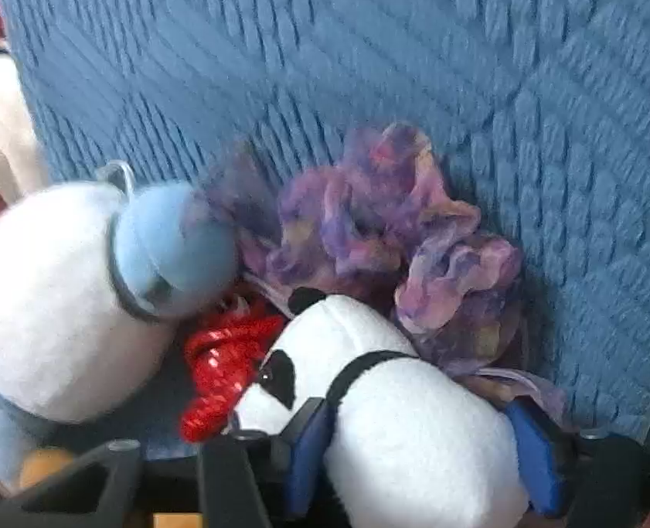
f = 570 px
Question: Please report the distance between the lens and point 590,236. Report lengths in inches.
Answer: 6.4 inches

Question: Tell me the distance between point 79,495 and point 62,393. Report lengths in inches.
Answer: 7.7 inches

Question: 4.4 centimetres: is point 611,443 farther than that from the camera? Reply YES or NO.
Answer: YES

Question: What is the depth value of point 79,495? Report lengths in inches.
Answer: 3.1 inches

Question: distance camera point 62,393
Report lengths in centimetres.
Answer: 25.3 centimetres

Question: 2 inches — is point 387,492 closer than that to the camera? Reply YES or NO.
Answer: NO

